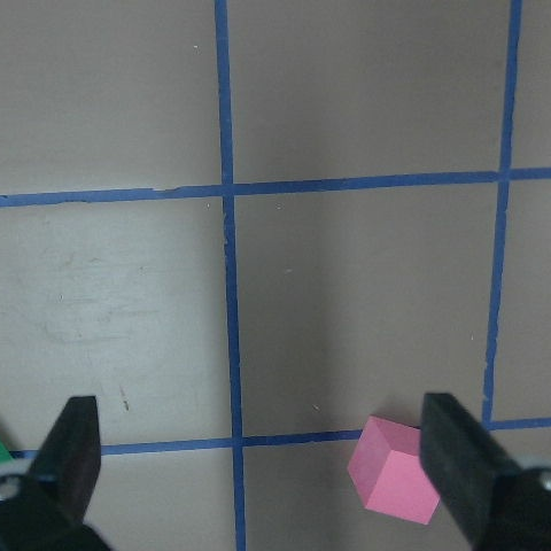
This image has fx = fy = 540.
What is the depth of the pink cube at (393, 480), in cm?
48.0
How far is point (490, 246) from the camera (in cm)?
47.7
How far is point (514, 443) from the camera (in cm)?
52.2
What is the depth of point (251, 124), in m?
0.448
